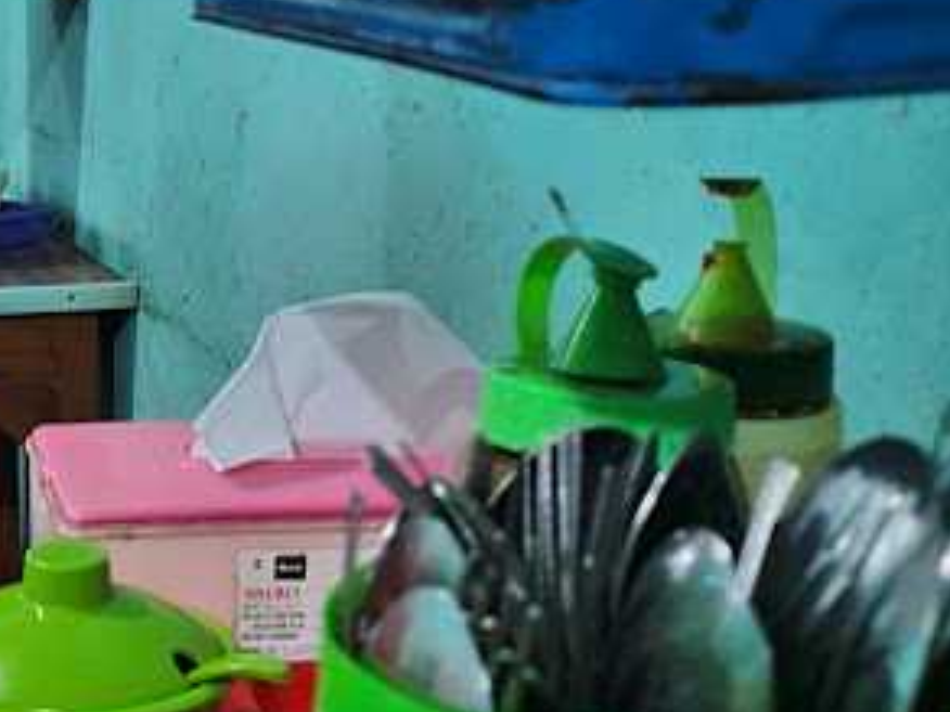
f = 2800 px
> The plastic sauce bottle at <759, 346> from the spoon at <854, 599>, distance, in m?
0.173
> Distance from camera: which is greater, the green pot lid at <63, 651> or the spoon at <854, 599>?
green pot lid
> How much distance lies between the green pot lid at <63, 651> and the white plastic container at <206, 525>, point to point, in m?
0.162
